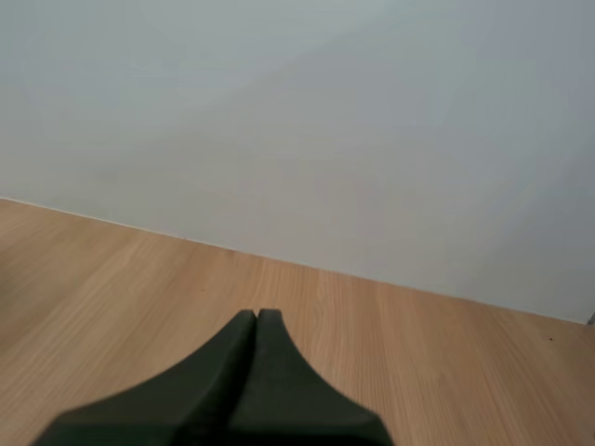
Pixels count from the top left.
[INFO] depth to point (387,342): 418 millimeters
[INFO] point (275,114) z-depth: 439 millimeters
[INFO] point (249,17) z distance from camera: 393 millimeters
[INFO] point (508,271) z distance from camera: 506 millimeters
